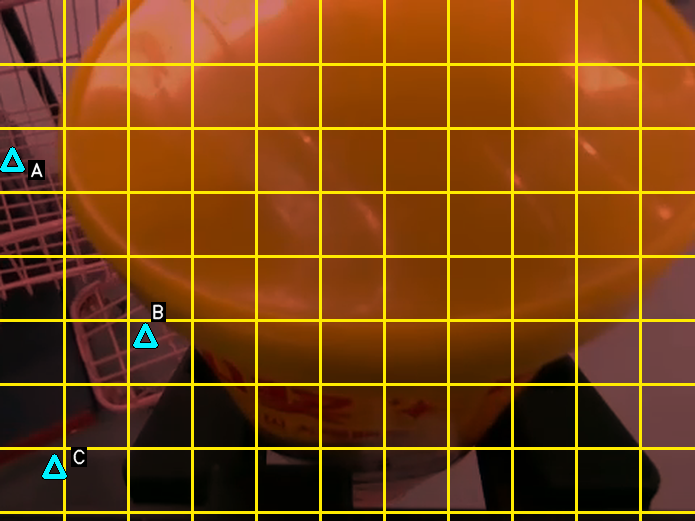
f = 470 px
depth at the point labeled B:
39.7 in
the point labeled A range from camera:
23.3 in
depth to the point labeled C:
35.9 in
